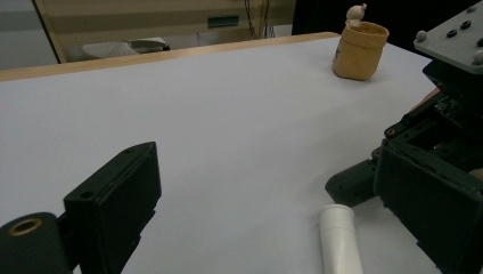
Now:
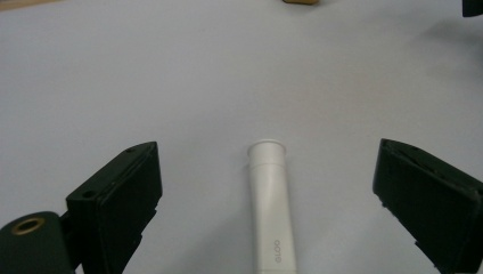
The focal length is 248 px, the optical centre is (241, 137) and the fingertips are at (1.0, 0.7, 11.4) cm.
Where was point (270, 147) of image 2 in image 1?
[341, 213]
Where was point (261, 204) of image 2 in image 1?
[336, 265]
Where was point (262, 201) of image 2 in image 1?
[337, 262]
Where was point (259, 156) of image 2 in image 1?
[330, 220]
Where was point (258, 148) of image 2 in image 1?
[329, 212]
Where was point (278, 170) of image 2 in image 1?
[349, 234]
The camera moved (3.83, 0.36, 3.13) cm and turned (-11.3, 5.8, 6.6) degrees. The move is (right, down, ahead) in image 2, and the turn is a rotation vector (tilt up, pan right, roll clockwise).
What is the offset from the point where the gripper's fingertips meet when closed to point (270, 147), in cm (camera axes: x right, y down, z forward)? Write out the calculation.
Same point in image 1: (341, 213)
Lens distortion: small
Corrected for the turn = (341, 213) rotated by (11.3, -5.8, -6.6) degrees = (315, 151)
Shift in x = 315 - 270 = 45 px
Pixels from centre = 315 - 241 = 74 px
Depth = (focal length × move right - pixels from centre × move ahead) / shift = (248 × 3.83 - 74 × 3.13) / 45 = (949.84 - 231.62) / 45 = 718.22 / 45 = 16.0 cm
Right of the camera = (x - centre x) × depth / focal length = (270 - 241) × 16.0 / 248 = 1.9 cm
Down from the camera = (y - centre y) × depth / focal length = (147 - 137) × 16.0 / 248 = 0.6 cm
Offset = (right, down, depth) - fingertips = (1.9, 0.6, 16.0) - (1.0, 0.7, 11.4) = (0.9, -0.1, 4.6) cm
If I closed now, would that point be between the fingertips? no
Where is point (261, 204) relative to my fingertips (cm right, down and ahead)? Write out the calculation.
Same point in image 1: (336, 265)
Lens distortion: small
Corrected for the turn = (336, 265) rotated by (11.3, -5.8, -6.6) degrees = (312, 196)
Shift in x = 312 - 261 = 51 px
Pixels from centre = 312 - 241 = 71 px
Depth = (focal length × move right - pixels from centre × move ahead) / shift = (248 × 3.83 - 71 × 3.13) / 51 = (949.84 - 222.23) / 51 = 727.61 / 51 = 14.3 cm
Right of the camera = (x - centre x) × depth / focal length = (261 - 241) × 14.3 / 248 = 1.2 cm
Down from the camera = (y - centre y) × depth / focal length = (204 - 137) × 14.3 / 248 = 3.9 cm
Offset = (right, down, depth) - fingertips = (1.2, 3.9, 14.3) - (1.0, 0.7, 11.4) = (0.2, 3.2, 2.9) cm
If I closed now, would that point be between the fingertips? no
